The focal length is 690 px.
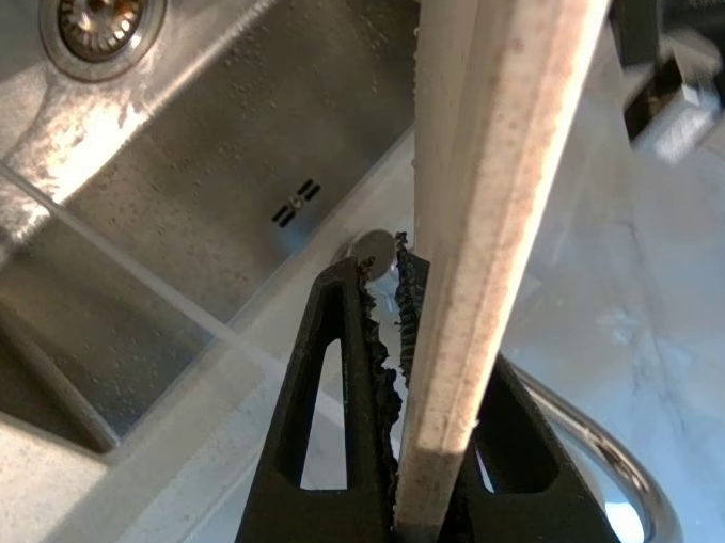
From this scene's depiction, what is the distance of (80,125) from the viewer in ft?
1.849

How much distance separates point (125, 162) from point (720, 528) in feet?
1.992

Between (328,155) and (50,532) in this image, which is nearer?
(50,532)

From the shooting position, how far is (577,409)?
0.643 meters

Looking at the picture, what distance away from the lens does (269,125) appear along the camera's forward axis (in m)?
0.622

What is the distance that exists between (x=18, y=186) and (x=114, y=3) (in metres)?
0.163

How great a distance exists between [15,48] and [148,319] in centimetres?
22.0

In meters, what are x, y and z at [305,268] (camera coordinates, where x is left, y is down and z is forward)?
(0.047, -0.002, 0.561)

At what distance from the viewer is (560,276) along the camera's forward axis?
705 millimetres

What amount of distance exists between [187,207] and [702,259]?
0.509 metres

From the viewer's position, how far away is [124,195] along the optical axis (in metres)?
0.584

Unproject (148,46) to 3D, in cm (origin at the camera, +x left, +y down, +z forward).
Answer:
(18.3, -19.2, 58.8)

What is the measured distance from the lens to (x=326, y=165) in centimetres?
60.6

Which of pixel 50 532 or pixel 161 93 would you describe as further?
pixel 161 93

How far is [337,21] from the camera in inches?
26.30

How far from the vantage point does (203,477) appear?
23.61 inches

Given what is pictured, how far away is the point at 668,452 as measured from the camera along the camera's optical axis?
2.073 ft

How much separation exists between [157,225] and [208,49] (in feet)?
0.608

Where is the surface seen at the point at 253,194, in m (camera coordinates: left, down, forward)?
(0.094, -0.065, 0.591)

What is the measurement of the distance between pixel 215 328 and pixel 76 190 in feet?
0.589
